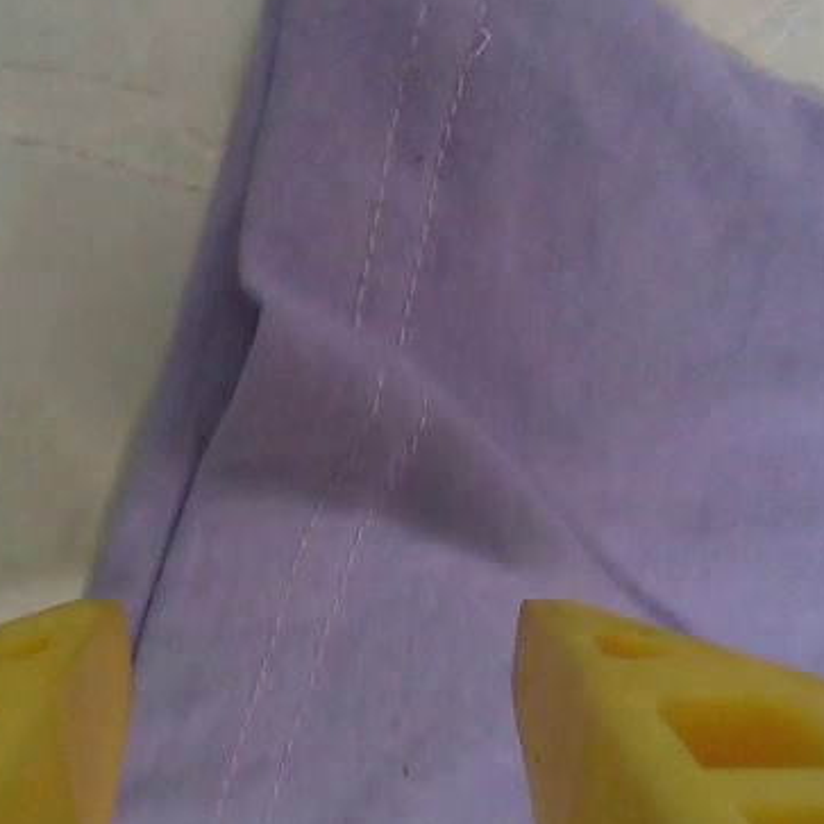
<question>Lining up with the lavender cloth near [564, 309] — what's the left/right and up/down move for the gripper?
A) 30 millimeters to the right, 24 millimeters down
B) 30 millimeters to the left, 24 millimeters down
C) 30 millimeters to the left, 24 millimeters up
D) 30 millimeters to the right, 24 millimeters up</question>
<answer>D)</answer>
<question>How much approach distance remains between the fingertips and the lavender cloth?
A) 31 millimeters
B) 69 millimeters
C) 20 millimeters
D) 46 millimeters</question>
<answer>A)</answer>
